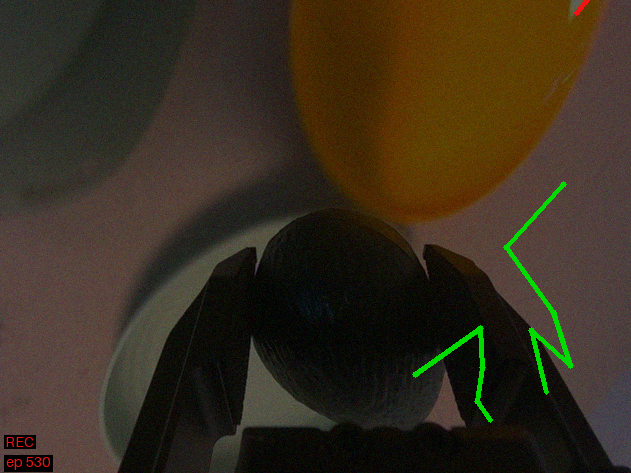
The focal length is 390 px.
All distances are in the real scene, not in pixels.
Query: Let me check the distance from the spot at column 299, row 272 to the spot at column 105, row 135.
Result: The distance is about 10.5 centimetres.
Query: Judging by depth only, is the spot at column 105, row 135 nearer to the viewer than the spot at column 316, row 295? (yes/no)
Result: no
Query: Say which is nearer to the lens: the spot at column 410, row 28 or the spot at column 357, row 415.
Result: Should be the spot at column 357, row 415.
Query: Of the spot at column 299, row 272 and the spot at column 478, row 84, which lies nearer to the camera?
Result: That's the spot at column 299, row 272.
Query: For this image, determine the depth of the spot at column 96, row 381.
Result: It's about 20.6 centimetres away.
